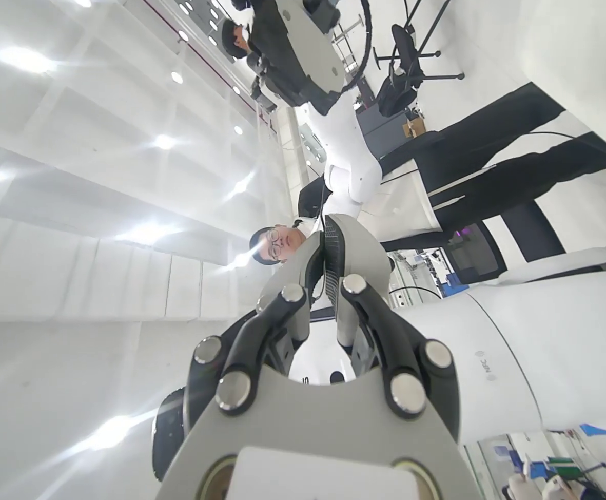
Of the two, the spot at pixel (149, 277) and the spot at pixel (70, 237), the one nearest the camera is the spot at pixel (70, 237).
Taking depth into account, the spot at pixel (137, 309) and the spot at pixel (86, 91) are 3.71 m apart.
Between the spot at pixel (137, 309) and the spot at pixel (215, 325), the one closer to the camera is the spot at pixel (137, 309).
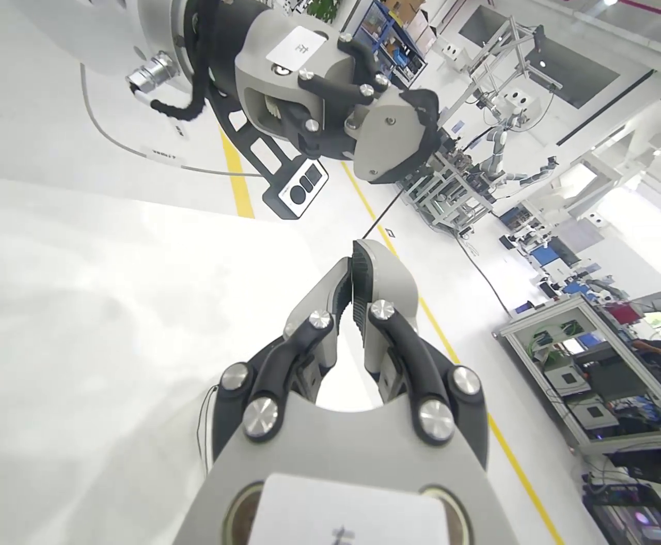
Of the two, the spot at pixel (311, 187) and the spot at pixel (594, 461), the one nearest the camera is the spot at pixel (311, 187).
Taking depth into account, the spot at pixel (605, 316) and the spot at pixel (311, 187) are 3.21 m apart.
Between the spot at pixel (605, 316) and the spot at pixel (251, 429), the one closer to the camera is the spot at pixel (251, 429).
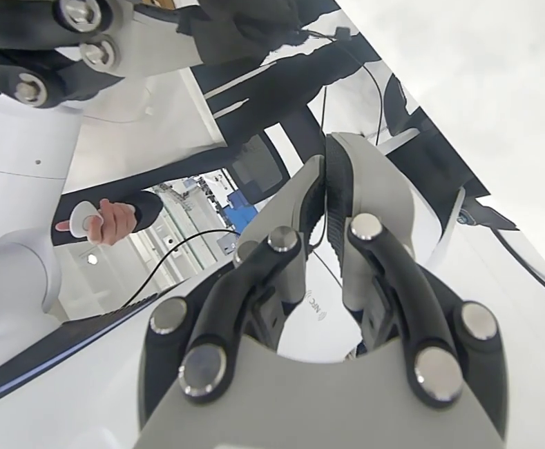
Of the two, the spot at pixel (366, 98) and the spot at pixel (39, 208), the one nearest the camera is the spot at pixel (39, 208).
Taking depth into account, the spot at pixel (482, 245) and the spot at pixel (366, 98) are 0.97 m apart.
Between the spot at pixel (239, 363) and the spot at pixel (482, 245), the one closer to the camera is the spot at pixel (239, 363).
